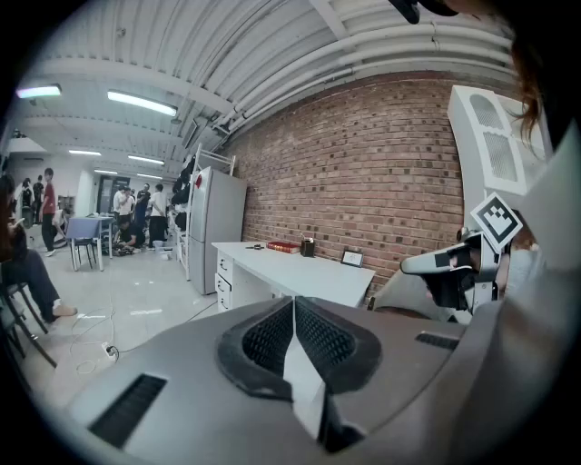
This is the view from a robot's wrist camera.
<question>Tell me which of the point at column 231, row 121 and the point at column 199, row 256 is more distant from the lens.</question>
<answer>the point at column 231, row 121</answer>
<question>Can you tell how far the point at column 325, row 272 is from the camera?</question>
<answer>73.7 centimetres</answer>
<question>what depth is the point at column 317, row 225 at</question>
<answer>115.9 centimetres</answer>
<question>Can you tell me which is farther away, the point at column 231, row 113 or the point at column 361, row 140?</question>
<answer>the point at column 231, row 113</answer>
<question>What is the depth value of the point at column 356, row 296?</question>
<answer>47.7 centimetres</answer>
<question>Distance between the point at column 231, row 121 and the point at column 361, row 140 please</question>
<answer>219.9 centimetres</answer>
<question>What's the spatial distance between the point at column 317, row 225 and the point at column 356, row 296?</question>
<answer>74.8 centimetres</answer>
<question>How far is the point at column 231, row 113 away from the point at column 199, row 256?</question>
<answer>202.8 centimetres</answer>
